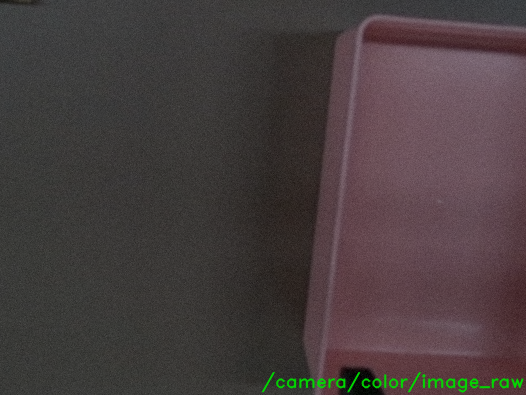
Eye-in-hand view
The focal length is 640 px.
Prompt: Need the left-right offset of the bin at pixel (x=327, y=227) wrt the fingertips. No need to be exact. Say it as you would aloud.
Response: five inches to the right

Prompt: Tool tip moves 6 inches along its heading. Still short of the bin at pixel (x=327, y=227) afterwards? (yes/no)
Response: yes

